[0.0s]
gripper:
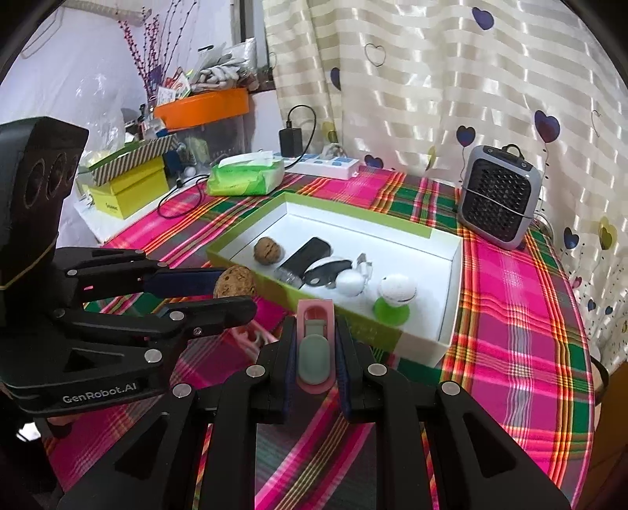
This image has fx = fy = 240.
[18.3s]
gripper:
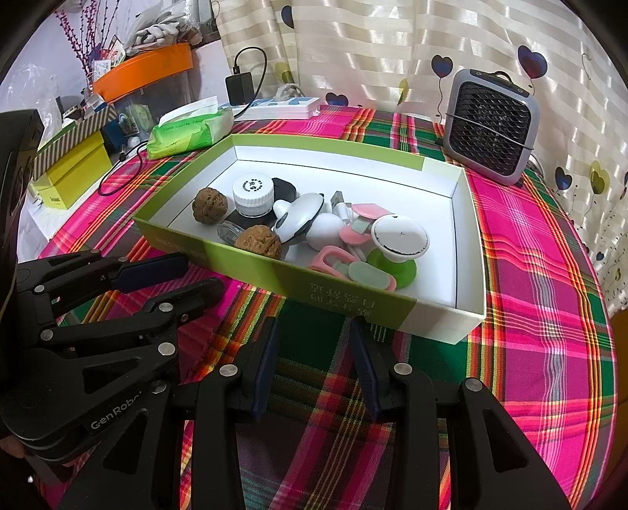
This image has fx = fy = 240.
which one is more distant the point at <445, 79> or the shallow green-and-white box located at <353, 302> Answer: point at <445, 79>
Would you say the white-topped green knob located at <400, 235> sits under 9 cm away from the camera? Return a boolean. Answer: False
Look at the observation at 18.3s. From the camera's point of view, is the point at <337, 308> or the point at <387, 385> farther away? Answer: point at <337, 308>
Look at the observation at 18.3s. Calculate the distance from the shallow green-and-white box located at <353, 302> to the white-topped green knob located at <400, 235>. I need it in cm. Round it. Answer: 4
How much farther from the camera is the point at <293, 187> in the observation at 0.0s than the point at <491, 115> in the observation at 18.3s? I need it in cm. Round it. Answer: 25
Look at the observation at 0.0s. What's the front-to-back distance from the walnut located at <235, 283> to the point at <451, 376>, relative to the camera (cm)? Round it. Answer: 2
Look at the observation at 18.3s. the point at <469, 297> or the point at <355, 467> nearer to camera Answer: point at <355, 467>
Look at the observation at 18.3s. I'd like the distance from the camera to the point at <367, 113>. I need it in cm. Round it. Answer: 38
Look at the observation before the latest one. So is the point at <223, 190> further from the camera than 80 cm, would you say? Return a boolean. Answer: False
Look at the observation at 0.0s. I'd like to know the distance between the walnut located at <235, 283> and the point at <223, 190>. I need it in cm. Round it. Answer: 33
